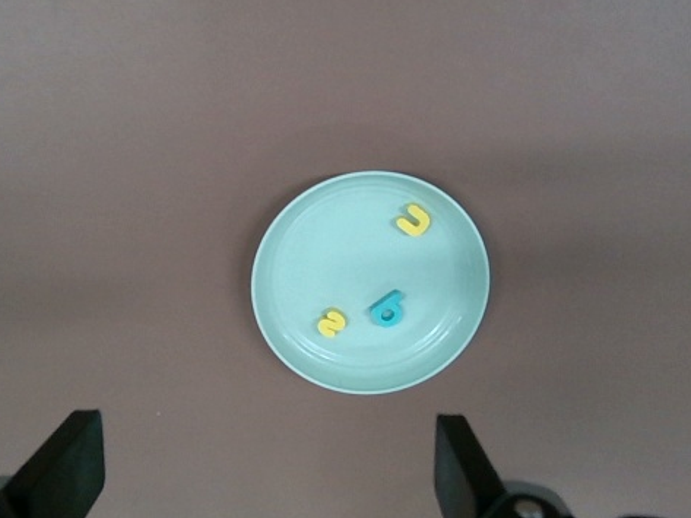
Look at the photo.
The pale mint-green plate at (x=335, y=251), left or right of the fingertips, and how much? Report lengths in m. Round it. right: 0.03
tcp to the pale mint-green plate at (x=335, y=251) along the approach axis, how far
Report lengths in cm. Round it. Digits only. 32
